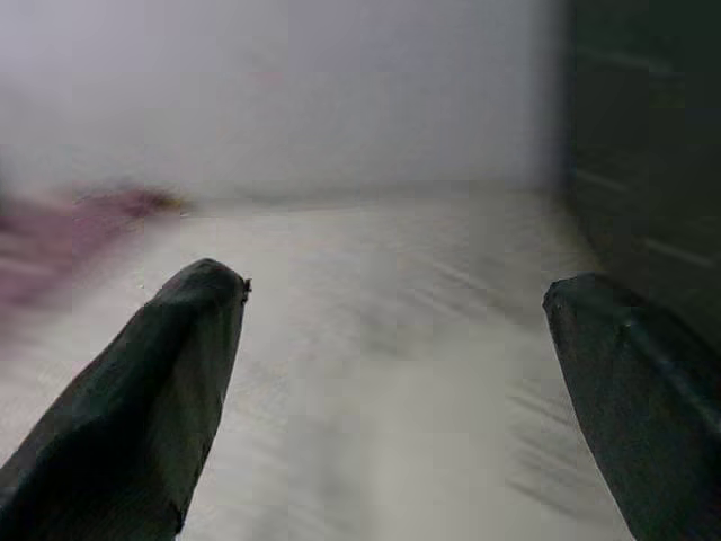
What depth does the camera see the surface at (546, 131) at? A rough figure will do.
33 in

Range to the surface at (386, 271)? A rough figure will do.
31 in

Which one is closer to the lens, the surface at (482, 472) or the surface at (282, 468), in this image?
the surface at (482, 472)

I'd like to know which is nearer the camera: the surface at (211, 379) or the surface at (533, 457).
the surface at (211, 379)

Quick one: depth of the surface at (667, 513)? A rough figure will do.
3 in

